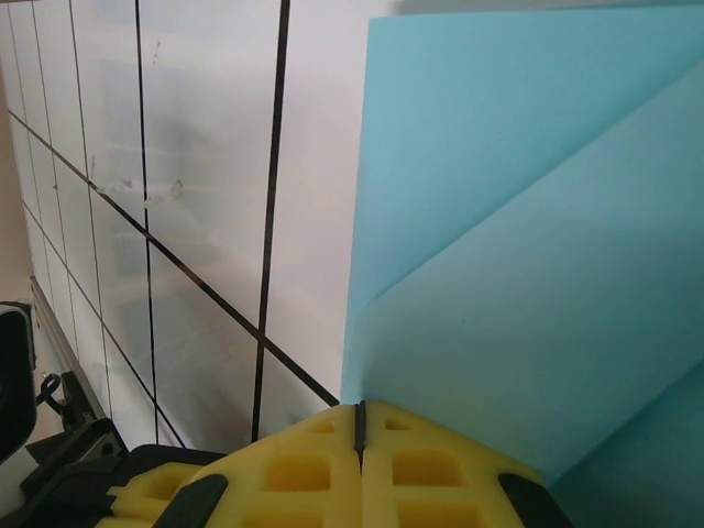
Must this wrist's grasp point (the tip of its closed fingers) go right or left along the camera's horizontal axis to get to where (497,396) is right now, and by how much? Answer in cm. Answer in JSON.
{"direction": "right", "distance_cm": 2.3}

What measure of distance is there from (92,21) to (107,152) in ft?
0.20

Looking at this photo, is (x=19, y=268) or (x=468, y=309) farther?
(x=19, y=268)

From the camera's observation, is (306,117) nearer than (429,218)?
No

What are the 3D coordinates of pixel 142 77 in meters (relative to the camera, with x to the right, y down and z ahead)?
(-0.085, -0.077, 0.174)

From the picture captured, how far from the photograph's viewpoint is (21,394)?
0.13 metres

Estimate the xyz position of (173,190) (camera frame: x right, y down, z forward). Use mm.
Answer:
(-70, -31, 170)

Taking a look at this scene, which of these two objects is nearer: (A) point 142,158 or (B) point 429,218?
(B) point 429,218

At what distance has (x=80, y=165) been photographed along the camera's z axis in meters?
0.27

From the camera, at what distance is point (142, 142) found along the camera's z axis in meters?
0.19

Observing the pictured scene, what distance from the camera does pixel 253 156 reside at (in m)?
0.12

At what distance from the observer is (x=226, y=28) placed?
0.12m

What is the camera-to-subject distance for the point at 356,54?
89 millimetres

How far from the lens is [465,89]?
0.232 feet

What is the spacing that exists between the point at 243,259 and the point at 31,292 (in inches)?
23.15

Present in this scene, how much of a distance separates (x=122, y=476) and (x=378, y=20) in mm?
143

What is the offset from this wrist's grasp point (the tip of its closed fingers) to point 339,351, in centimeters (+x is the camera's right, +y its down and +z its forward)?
(-0.5, -1.3, 1.7)

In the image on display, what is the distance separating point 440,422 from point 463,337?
0.058ft

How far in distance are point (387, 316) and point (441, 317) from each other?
14 mm

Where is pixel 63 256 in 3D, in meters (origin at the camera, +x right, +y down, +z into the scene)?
(-0.252, -0.010, 0.376)

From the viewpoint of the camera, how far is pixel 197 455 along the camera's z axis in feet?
0.47

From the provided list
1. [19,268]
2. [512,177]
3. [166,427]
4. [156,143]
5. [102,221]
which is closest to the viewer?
[512,177]

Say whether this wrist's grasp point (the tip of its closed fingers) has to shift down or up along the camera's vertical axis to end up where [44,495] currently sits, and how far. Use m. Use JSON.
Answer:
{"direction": "down", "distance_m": 0.034}

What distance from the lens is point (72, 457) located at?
6.07 inches

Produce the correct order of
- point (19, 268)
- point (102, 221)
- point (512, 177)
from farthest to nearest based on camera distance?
point (19, 268)
point (102, 221)
point (512, 177)

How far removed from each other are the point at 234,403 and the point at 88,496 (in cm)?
5.2

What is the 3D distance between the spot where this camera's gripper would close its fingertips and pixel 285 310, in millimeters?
44
